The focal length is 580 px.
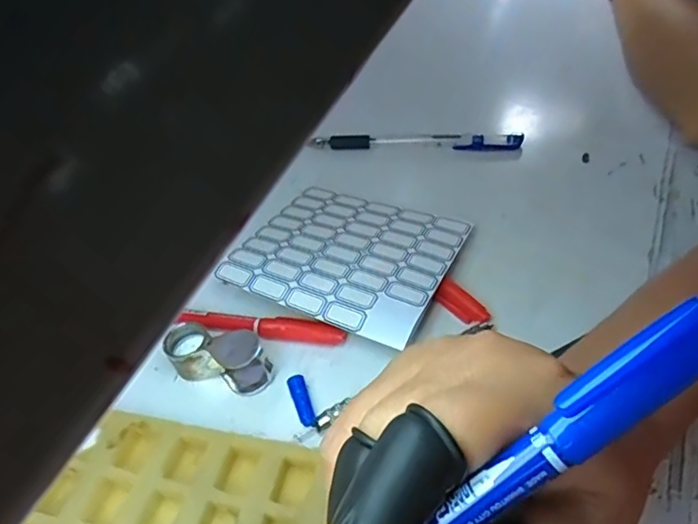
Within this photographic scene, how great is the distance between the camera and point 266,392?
303mm

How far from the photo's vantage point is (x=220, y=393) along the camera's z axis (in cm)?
30.6

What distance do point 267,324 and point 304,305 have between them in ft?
0.09

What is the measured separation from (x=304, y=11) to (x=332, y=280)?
246mm

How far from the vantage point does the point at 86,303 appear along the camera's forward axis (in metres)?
0.52

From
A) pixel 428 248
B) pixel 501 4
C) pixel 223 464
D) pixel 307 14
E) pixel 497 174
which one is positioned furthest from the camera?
pixel 501 4

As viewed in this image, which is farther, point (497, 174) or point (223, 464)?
point (497, 174)

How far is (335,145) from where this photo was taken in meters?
0.44

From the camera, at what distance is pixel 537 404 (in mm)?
132

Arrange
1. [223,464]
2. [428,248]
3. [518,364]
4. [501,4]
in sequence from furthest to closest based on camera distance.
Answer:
1. [501,4]
2. [428,248]
3. [223,464]
4. [518,364]

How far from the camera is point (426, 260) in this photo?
331 millimetres

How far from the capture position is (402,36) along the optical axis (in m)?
0.77

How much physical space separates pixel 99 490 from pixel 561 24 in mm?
627

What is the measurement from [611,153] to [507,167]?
7.3 centimetres

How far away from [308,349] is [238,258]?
0.07 meters

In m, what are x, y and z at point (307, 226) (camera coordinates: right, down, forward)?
(-0.026, -0.022, 0.361)

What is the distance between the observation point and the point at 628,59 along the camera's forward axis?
0.48 meters

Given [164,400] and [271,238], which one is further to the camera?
[271,238]

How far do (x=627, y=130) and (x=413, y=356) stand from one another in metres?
0.33

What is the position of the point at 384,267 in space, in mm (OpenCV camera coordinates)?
(20, 3, 328)

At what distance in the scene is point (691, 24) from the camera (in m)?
0.43

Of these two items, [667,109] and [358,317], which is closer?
[358,317]

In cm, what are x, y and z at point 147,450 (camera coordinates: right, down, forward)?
(-9.4, 8.8, 27.1)
